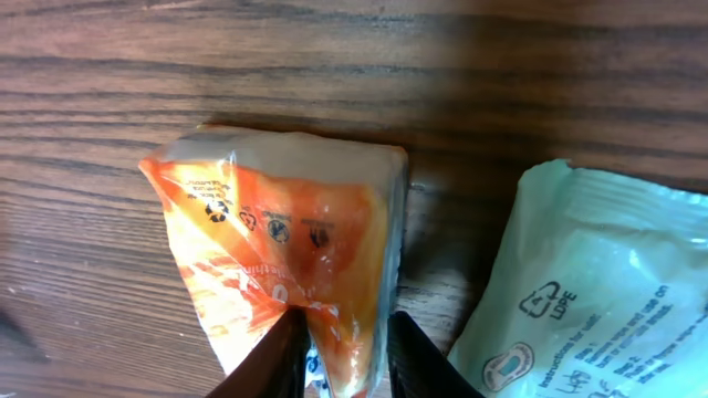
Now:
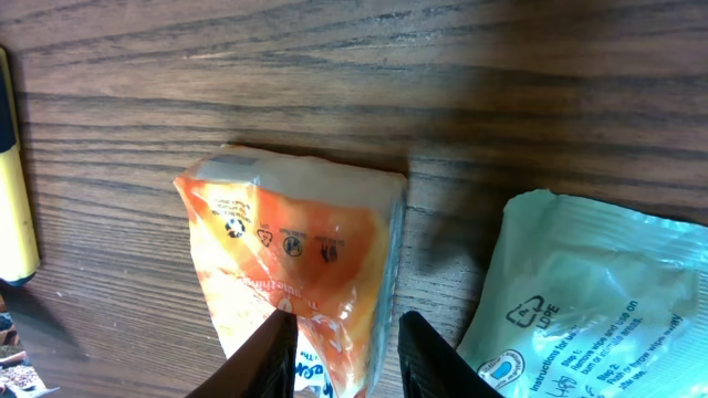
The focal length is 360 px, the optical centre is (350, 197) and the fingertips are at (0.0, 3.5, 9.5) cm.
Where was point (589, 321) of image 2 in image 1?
[610, 309]
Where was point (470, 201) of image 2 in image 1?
[479, 178]
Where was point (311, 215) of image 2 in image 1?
[295, 194]
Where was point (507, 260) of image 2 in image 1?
[521, 241]
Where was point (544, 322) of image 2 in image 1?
[559, 311]
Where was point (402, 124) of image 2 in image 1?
[400, 87]
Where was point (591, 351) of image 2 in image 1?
[610, 342]
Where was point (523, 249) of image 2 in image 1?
[539, 229]
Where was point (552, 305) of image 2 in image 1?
[569, 292]
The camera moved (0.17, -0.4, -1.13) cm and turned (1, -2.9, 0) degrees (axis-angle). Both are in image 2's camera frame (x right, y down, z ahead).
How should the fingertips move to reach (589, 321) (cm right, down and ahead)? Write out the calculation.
Match in image 1: (610, 309)
Lens distortion: small
Without the rotation = (610, 309) rotated by (-1, 2.9, 0) degrees = (640, 321)
Parallax in x = 640 - 589 = 51 px
Pixels from centre = 640 - 350 = 290 px
Depth = (focal length * move right - pixels from centre * move ahead) / parallax = (360 * 0.17 - 290 * (-1.13)) / 51 = (61.2 - (-327.7)) / 51 = 388.9 / 51 = 7.6 cm
Right of the camera = (x - centre x) * depth / focal length = (589 - 350) * 7.6 / 360 = 5.0 cm
Down from the camera = (y - centre y) * depth / focal length = (321 - 197) * 7.6 / 360 = 2.6 cm
From the fingertips = (right, down, depth) - fingertips = (5.0, 2.6, 7.6) - (0.0, 3.5, 9.5) = (5.0, -0.9, -1.9) cm
Between the fingers? no
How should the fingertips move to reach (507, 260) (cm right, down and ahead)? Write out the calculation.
Match in image 1: (521, 241)
Lens distortion: small
Without the rotation = (521, 241) rotated by (-1, 2.9, 0) degrees = (544, 249)
Parallax in x = 544 - 507 = 37 px
Pixels from centre = 544 - 350 = 194 px
Depth = (focal length * move right - pixels from centre * move ahead) / parallax = (360 * 0.17 - 194 * (-1.13)) / 37 = (61.2 - (-219.22)) / 37 = 280.42 / 37 = 7.6 cm
Right of the camera = (x - centre x) * depth / focal length = (507 - 350) * 7.6 / 360 = 3.3 cm
Down from the camera = (y - centre y) * depth / focal length = (260 - 197) * 7.6 / 360 = 1.3 cm
From the fingertips = (right, down, depth) - fingertips = (3.3, 1.3, 7.6) - (0.0, 3.5, 9.5) = (3.3, -2.2, -1.9) cm
Between the fingers? no
